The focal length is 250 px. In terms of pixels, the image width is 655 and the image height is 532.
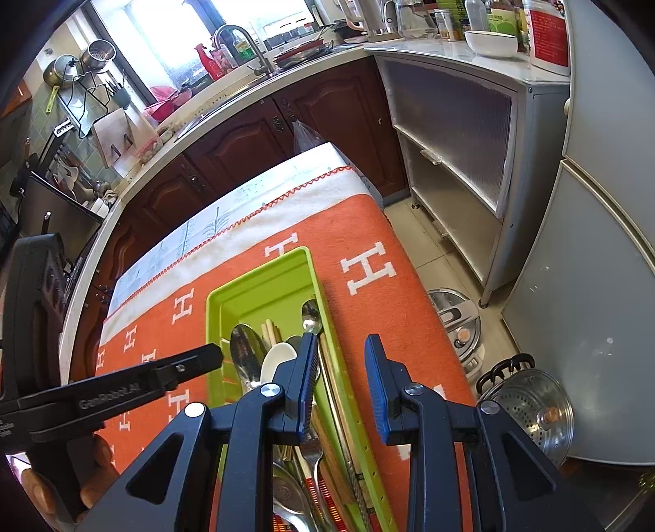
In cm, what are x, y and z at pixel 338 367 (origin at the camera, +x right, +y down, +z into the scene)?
(0.0, 5.5, 15.2)

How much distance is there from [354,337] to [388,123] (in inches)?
36.41

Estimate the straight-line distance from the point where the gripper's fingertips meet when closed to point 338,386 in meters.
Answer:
0.04

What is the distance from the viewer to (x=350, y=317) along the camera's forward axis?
8.66 inches

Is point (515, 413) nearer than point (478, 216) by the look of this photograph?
Yes

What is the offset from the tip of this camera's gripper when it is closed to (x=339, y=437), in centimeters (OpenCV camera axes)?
(0.0, 8.1, 3.3)

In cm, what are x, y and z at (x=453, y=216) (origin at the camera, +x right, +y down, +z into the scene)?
(38.2, -21.2, 75.9)

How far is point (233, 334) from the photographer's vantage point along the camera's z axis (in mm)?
208

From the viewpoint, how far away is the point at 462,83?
0.34 m

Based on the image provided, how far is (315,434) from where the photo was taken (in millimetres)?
165

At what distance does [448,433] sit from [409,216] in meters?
1.12

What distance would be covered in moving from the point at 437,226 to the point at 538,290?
0.54 meters

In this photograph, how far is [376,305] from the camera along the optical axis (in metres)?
0.22

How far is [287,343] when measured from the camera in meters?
0.20

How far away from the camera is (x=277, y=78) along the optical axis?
0.62m

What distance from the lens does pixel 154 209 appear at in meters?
0.79

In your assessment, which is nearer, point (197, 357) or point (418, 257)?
point (197, 357)

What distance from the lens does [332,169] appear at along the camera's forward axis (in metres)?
0.36

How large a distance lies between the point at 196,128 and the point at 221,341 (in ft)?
2.61

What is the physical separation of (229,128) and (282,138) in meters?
0.20

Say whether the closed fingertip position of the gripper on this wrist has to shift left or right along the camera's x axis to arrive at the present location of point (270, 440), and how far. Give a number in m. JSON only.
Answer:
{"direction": "left", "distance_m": 0.022}

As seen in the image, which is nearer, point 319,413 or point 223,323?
point 319,413

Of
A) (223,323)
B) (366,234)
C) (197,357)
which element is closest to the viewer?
(197,357)

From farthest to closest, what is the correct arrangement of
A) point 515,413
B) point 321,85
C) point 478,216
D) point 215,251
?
point 321,85 → point 478,216 → point 515,413 → point 215,251

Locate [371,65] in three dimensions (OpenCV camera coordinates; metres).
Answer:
(0.115, -0.742, 0.627)

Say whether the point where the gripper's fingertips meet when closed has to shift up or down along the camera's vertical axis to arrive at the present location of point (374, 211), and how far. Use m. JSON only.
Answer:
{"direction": "up", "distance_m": 0.115}

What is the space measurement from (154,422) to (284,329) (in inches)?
9.51
